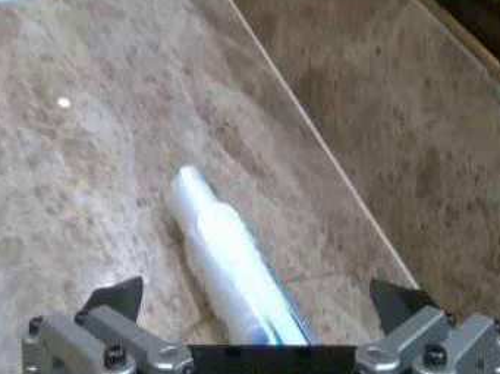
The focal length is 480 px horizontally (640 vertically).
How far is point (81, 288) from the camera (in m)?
0.268
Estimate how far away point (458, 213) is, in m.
0.315
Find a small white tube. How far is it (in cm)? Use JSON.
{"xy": [230, 270], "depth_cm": 26.5}
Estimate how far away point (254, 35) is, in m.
0.499
